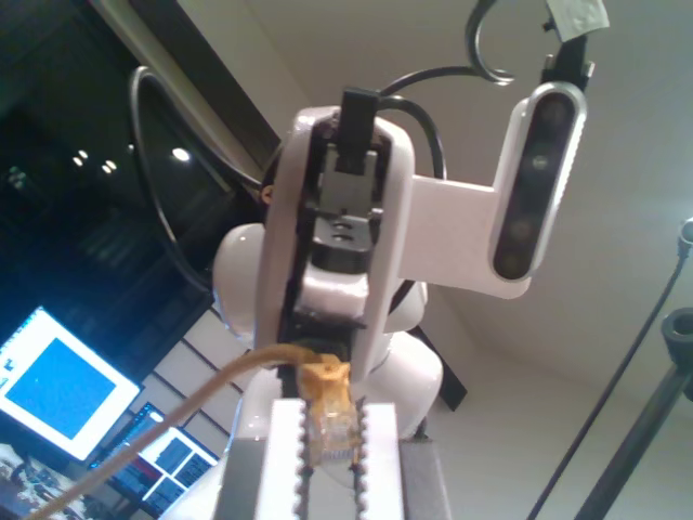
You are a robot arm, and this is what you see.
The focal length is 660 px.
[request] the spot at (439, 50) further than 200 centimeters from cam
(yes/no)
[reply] yes
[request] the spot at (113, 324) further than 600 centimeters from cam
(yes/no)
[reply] no
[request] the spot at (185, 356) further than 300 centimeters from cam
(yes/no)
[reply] yes
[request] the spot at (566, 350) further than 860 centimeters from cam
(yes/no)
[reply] no
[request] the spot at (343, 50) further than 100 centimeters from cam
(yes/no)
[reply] yes
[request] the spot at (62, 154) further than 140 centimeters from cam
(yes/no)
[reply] yes
